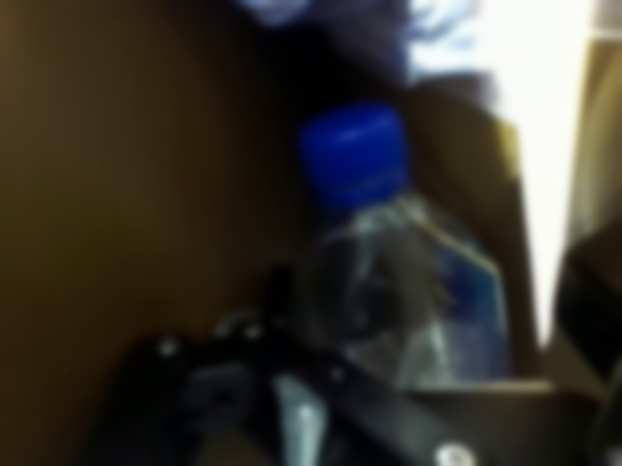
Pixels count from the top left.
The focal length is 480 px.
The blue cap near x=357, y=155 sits 13.4 cm from the camera.
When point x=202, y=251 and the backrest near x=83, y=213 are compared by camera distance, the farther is point x=202, y=251.
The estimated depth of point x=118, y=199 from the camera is 10.8 cm.
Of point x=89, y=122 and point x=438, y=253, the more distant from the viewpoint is point x=438, y=253.
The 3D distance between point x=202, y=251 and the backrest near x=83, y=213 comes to 3.8 cm.
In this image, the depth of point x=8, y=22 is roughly 8.6 cm.
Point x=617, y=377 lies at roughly 8.7 cm from the camera.
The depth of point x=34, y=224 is 9.2 cm.
